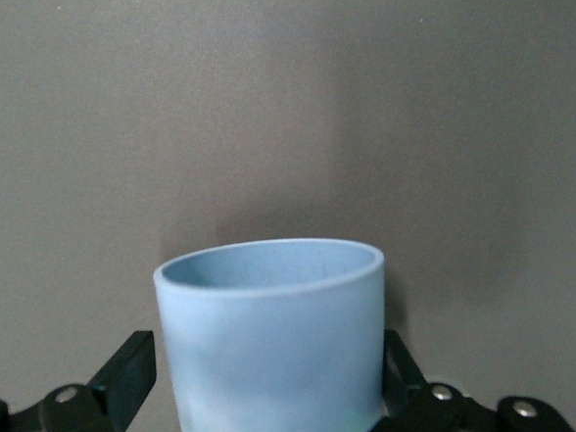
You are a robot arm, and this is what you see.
Q1. Let me know whether the surface at (275,414) is farther from the camera than 76 mm. True or false?
A1. True

Q2. How far back from the lens is the surface at (19,357) in millimeters? Number only.
A2. 178

Q3. Tell me the distance from the camera to the surface at (234,112). (Unit: millimeters) Number only.
A3. 176

Q4. farther from camera: the surface at (361,172) or the surface at (349,393)?
A4. surface at (361,172)

Q5. Quick one: depth of the surface at (448,297) in millimeters? Number only.
A5. 170

Q6. I need to know if the surface at (70,338) is closer than 410 mm to the camera. True or false?
A6. True

